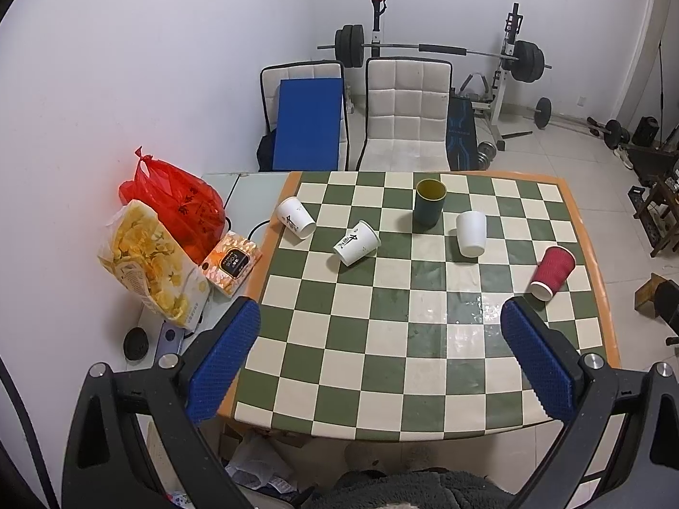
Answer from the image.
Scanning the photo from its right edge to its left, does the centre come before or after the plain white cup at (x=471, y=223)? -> After.
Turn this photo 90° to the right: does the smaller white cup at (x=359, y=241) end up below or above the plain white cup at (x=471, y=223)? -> Above.
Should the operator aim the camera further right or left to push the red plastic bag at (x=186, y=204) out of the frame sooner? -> Right.
